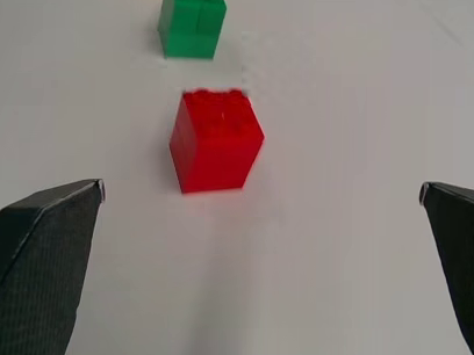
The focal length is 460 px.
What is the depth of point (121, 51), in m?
0.261
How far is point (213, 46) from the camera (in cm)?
27.3
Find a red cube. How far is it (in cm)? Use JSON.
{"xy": [216, 135], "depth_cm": 19.0}
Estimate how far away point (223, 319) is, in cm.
17.5
